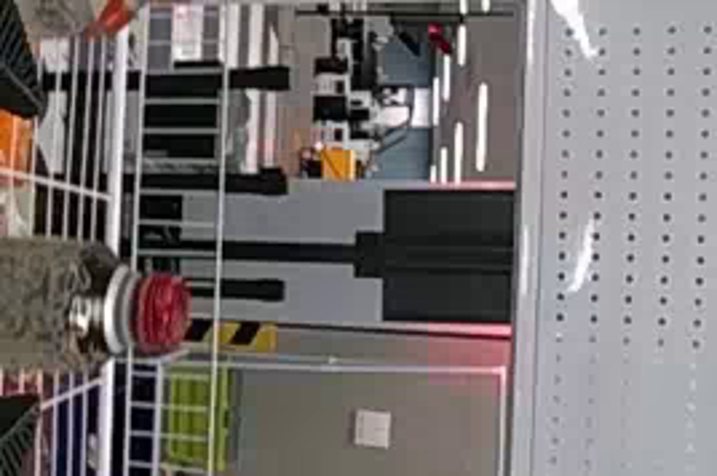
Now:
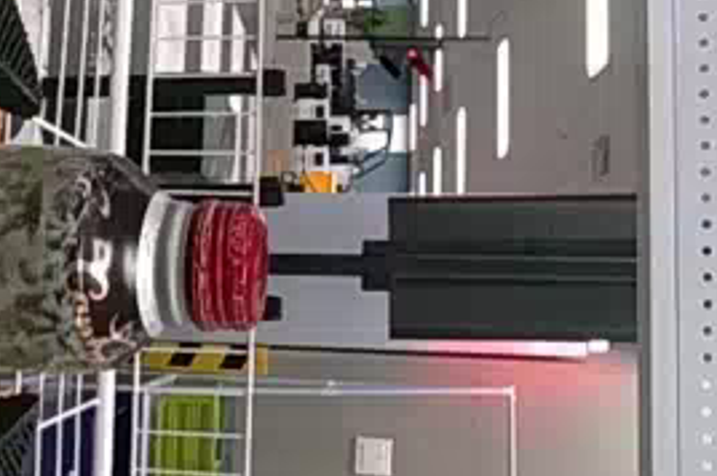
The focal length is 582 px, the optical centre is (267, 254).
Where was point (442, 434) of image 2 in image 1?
[437, 409]
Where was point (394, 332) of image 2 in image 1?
[386, 315]
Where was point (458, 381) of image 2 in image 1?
[453, 359]
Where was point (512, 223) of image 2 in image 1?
[497, 215]
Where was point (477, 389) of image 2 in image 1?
[467, 367]
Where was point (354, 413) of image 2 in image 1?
[353, 388]
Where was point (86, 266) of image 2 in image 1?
[75, 317]
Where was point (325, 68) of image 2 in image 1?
[346, 42]
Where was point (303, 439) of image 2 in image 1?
[306, 411]
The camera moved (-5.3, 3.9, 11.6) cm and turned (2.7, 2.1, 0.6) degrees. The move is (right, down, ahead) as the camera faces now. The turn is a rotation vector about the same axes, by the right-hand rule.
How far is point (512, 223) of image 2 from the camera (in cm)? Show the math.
In image 1: (497, 215)
Lens distortion: small
Corrected for the turn = (497, 215) rotated by (-2.7, -2.1, -0.6) degrees = (472, 241)
Disparity in x = 472 − 512 = -40 px
Pixels from centre = 472 − 267 = 205 px
Depth = (focal length × move right − pixels from centre × move ahead) ÷ disparity = (582 × (-5.3) − 205 × 11.6) ÷ (-40) = (-3084.6 − 2378) ÷ (-40) = -5462.6 ÷ (-40) = 136.6 cm
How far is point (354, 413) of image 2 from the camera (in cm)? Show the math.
In image 1: (353, 388)
Lens distortion: small
Corrected for the turn = (353, 388) rotated by (-2.7, -2.1, -0.6) degrees = (334, 416)
Disparity in x = 334 − 354 = -20 px
Pixels from centre = 334 − 267 = 67 px
Depth = (focal length × move right − pixels from centre × move ahead) ÷ disparity = (582 × (-5.3) − 67 × 11.6) ÷ (-20) = (-3084.6 − 777.2) ÷ (-20) = -3861.8 ÷ (-20) = 193.1 cm
